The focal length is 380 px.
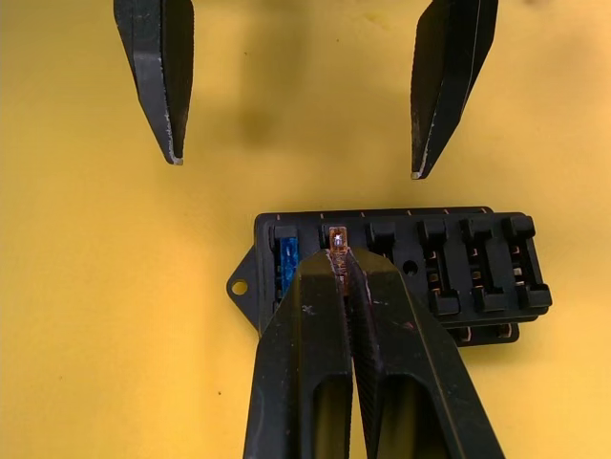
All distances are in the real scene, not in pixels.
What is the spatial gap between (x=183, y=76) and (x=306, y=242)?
6.2 cm

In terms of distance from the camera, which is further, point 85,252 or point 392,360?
point 85,252

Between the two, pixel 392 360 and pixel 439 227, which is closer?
pixel 392 360

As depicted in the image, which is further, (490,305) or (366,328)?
(490,305)

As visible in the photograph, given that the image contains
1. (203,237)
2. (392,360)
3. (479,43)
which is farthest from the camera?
(203,237)

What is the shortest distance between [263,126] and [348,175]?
40 millimetres

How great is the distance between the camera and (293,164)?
0.15 meters

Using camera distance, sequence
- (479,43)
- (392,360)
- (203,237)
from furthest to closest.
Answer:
1. (203,237)
2. (479,43)
3. (392,360)

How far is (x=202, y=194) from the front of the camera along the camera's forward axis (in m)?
0.14

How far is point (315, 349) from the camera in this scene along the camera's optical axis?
0.197ft

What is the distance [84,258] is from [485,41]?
143 mm

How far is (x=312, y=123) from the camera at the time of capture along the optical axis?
0.511 feet

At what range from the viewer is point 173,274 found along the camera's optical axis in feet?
0.43

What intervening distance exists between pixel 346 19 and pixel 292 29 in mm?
27

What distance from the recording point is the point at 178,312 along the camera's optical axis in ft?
0.42

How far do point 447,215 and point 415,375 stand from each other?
78mm

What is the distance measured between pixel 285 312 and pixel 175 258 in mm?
76

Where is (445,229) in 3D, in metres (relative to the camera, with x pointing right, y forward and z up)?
(0.045, 0.119, 0.000)

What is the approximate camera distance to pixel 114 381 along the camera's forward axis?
0.395 ft

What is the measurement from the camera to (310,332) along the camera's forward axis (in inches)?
2.48

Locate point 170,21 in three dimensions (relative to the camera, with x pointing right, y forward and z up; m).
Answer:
(-0.036, 0.100, 0.055)

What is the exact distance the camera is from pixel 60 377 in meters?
0.12

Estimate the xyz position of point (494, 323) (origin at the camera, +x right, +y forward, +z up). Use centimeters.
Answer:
(6.1, 12.0, -3.1)
